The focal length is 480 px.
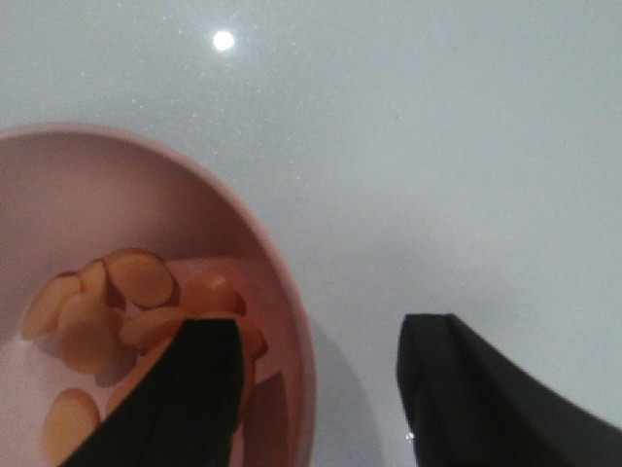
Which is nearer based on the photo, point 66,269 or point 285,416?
point 285,416

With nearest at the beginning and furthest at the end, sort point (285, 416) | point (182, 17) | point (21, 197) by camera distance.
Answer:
point (285, 416), point (21, 197), point (182, 17)

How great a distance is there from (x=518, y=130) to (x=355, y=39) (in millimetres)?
70

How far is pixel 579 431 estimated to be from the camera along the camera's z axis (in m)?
0.070

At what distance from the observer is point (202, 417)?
0.082m

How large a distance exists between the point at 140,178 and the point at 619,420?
170mm

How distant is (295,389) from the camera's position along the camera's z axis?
0.117 meters

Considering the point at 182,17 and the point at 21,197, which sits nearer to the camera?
the point at 21,197

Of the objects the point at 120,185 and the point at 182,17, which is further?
the point at 182,17

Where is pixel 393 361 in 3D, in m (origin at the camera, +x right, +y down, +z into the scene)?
(0.029, 0.048, 0.167)

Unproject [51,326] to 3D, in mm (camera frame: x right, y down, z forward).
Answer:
(-85, 35, 161)

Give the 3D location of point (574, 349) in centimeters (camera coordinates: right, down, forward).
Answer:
(9.0, 4.3, 16.3)

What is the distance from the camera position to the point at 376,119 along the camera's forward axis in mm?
179

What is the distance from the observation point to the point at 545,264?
168 mm

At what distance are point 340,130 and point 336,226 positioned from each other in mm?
36

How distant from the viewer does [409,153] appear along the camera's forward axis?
0.177 metres

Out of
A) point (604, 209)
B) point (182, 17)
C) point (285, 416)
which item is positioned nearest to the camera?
point (285, 416)

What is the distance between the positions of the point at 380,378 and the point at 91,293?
0.102 metres

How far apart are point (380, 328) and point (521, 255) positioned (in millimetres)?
56

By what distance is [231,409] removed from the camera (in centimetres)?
9.7

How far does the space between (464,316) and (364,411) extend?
47mm

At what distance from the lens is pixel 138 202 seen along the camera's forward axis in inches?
5.74

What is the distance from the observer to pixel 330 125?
0.180 meters
